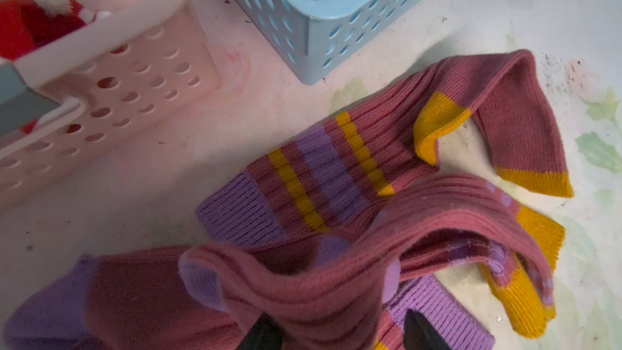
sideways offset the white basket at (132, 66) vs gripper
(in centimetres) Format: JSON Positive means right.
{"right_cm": -8.9}
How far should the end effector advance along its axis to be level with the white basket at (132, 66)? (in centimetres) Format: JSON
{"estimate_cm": 5.1}
